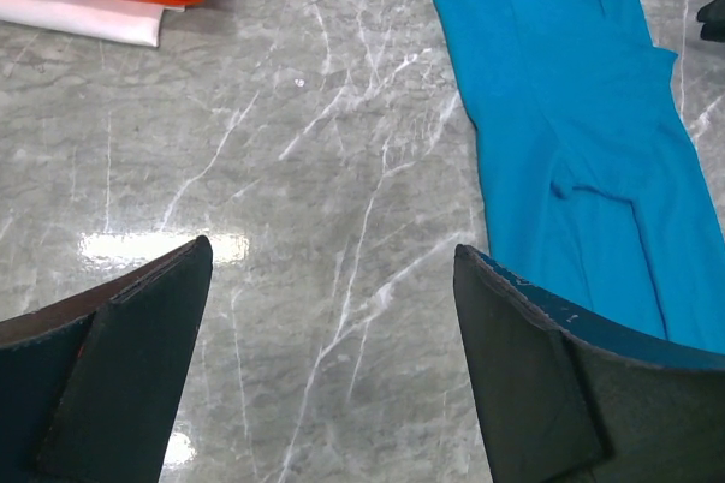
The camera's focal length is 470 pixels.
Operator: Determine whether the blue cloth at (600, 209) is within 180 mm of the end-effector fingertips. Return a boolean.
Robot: false
